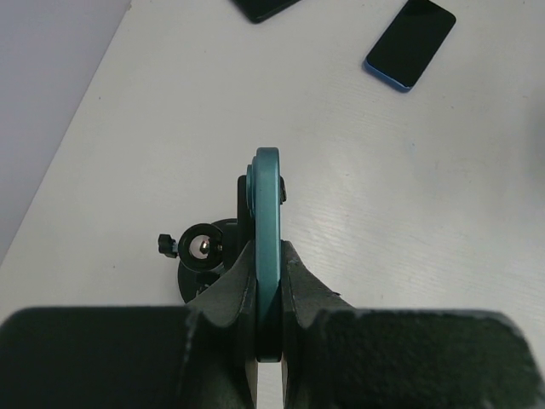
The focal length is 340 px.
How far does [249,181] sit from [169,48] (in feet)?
1.234

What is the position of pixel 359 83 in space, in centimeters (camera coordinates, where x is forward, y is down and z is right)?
(42.3, -16.0, 10.8)

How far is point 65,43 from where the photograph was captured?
34.7cm

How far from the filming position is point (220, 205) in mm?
374

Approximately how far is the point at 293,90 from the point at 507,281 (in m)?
0.331

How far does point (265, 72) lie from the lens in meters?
0.420

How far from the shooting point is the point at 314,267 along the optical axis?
362 millimetres

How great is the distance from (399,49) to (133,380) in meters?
0.492

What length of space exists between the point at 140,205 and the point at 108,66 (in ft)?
0.612

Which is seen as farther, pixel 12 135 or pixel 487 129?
pixel 487 129

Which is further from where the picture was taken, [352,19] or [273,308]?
[352,19]

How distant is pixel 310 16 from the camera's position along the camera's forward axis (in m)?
0.446

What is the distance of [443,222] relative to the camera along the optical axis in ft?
1.251

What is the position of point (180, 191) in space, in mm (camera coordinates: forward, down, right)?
(376, -21, -105)

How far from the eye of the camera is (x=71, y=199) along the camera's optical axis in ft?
1.205

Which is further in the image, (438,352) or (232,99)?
(232,99)

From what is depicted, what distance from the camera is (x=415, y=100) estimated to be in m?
0.421

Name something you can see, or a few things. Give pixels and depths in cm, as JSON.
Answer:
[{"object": "teal phone", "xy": [268, 213], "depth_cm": 10.7}, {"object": "round-based phone stand", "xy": [204, 249], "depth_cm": 18.3}]
